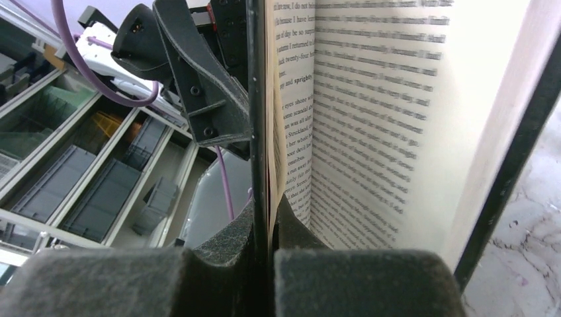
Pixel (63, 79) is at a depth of 7.9 ft.
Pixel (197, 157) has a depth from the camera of 9.7 ft.
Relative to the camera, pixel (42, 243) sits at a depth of 5.2 ft.
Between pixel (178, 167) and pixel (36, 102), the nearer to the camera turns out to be pixel (36, 102).
